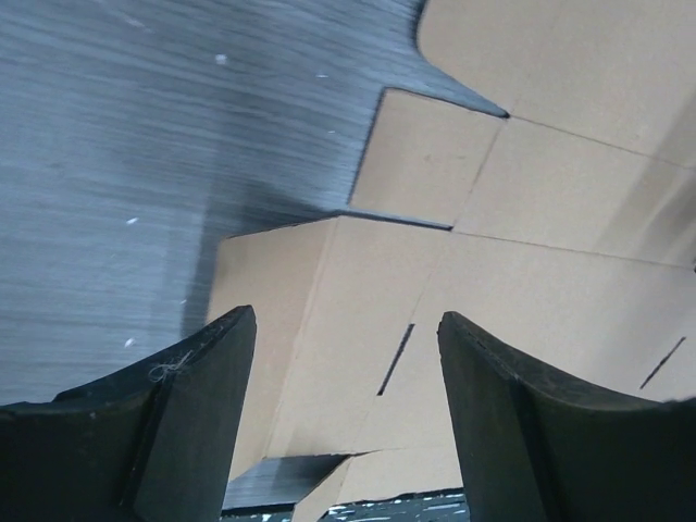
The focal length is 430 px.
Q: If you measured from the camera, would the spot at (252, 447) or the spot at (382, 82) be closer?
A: the spot at (382, 82)
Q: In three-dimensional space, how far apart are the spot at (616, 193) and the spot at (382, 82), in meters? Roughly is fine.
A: about 0.15 m
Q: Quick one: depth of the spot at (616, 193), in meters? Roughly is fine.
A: about 0.24 m
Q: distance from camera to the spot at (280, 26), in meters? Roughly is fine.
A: about 0.15 m
